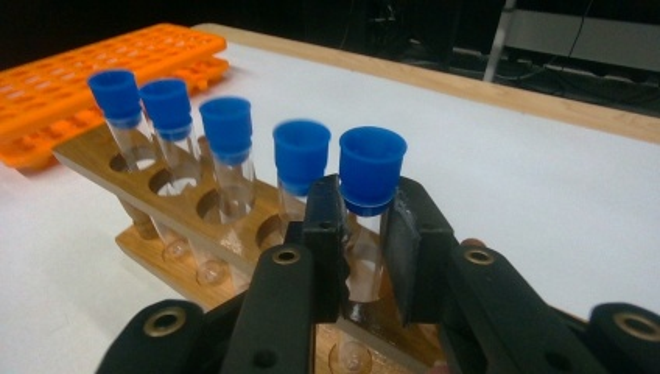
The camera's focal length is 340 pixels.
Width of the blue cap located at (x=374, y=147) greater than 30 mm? no
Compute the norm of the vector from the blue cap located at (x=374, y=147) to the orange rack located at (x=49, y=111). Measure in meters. Taking depth into account, the blue cap located at (x=374, y=147) and the orange rack located at (x=49, y=111) are 0.315 m apart.
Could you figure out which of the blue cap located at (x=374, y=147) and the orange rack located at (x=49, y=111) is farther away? Out of the blue cap located at (x=374, y=147) and the orange rack located at (x=49, y=111), the one further from the camera is the orange rack.
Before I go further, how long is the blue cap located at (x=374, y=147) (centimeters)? Tip to tip, the blue cap located at (x=374, y=147) measures about 1.9 cm.
